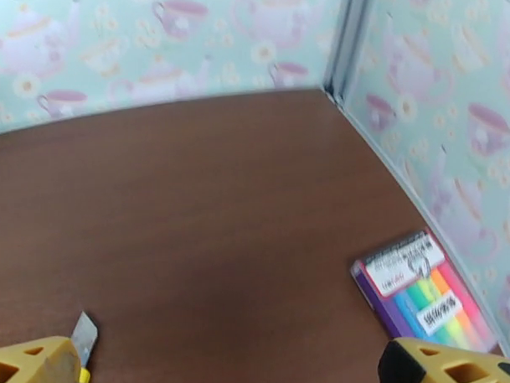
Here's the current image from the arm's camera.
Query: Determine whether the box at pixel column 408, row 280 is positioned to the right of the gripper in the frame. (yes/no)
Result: yes
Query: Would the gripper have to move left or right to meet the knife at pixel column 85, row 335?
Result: left
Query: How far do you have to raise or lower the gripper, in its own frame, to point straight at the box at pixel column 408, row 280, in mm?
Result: 105 down
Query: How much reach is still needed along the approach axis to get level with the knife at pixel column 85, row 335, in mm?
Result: 83
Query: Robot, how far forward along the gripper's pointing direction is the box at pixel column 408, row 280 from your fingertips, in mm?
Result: 134
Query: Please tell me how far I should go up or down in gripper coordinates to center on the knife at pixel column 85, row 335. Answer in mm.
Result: 109 down
